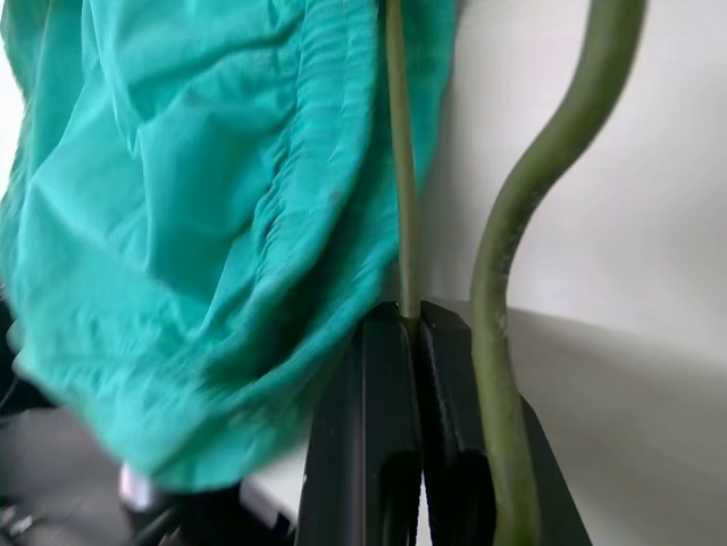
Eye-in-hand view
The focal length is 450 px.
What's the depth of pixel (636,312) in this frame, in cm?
~7.7 centimeters

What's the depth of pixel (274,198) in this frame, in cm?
~9.3 centimeters

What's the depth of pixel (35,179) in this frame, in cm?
~15.0 centimeters

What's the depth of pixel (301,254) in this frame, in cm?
~8.4 centimeters

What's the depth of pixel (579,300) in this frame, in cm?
~8.2 centimeters

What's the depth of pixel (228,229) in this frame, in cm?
~10.4 centimeters

